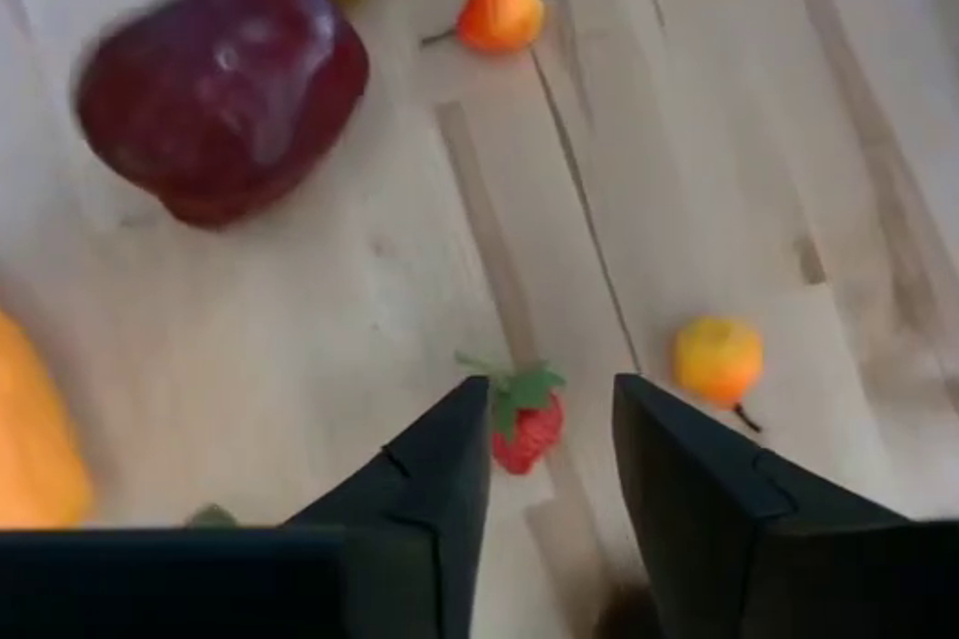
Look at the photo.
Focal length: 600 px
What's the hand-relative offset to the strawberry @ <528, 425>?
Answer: 0.2 inches left; 2.0 inches down; 2.9 inches forward
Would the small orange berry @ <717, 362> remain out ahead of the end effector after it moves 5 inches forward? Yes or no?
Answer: No
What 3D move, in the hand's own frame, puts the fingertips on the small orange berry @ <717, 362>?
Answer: 2.4 inches right; 1.4 inches down; 3.6 inches forward
